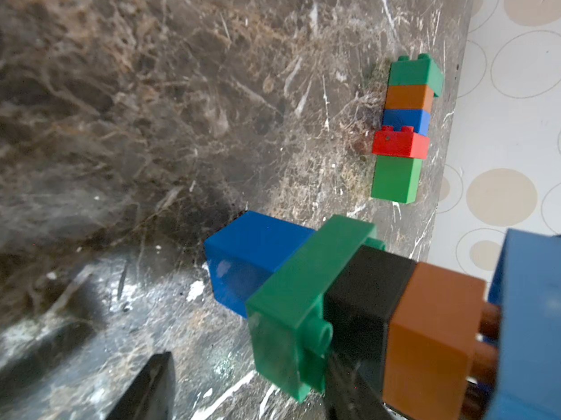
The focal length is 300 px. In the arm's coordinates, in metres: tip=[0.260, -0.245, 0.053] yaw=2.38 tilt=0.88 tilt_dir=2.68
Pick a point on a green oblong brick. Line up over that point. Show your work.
Green oblong brick: pixel (290, 330)
Going straight down, the gripper lands at: (164, 313)
Offset right in the image ~ 0.005 m
Offset up in the image ~ 0.016 m (as if seen from straight overhead; perspective puts the point's pixel below the landing spot)
Image right, in the arm's axes = (cos(yaw), sin(yaw)) = (cos(2.38), sin(2.38)) = (-0.724, 0.690)
Image up, in the arm's axes = (-sin(yaw), cos(yaw)) = (-0.690, -0.724)
Move = offset right * image right + offset up * image up = 0.005 * (-0.724, 0.690) + 0.016 * (-0.690, -0.724) = (-0.015, -0.008) m
Goal = tip + move = (0.260, -0.245) + (-0.015, -0.008) = (0.245, -0.253) m
Distance to move = sqrt((-0.015)**2 + (-0.008)**2) = 0.017 m
Lined up before moving (within 0.02 m)? 0.017 < 0.02, so yes
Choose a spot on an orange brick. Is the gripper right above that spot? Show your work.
Orange brick: pixel (434, 324)
Going straight down, the gripper lands at: (164, 313)
Offset right in the image ~ 0.026 m
Offset up in the image ~ 0.021 m (as if seen from straight overhead; perspective puts the point's pixel below the landing spot)
Image right, in the arm's axes = (cos(yaw), sin(yaw)) = (cos(2.38), sin(2.38)) = (-0.724, 0.690)
Image up, in the arm's axes = (-sin(yaw), cos(yaw)) = (-0.690, -0.724)
Move = offset right * image right + offset up * image up = 0.026 * (-0.724, 0.690) + 0.021 * (-0.690, -0.724) = (-0.033, 0.003) m
Goal = tip + move = (0.260, -0.245) + (-0.033, 0.003) = (0.227, -0.242) m
Distance to move = sqrt((-0.033)**2 + 0.003**2) = 0.033 m
Lined up (within 0.02 m)? 0.033 >= 0.02, so no
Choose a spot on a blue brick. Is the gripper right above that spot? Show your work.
Blue brick: pixel (248, 250)
Going straight down, the gripper lands at: (164, 313)
Offset right in the image ~ 0.027 m
Offset up in the image ~ 0.023 m
Image right, in the arm's axes = (cos(yaw), sin(yaw)) = (cos(2.38), sin(2.38)) = (-0.724, 0.690)
Image up, in the arm's axes = (-sin(yaw), cos(yaw)) = (-0.690, -0.724)
Move = offset right * image right + offset up * image up = 0.027 * (-0.724, 0.690) + 0.023 * (-0.690, -0.724) = (-0.035, 0.002) m
Goal = tip + move = (0.260, -0.245) + (-0.035, 0.002) = (0.225, -0.243) m
Distance to move = sqrt((-0.035)**2 + 0.002**2) = 0.035 m
Lined up (within 0.02 m)? 0.035 >= 0.02, so no
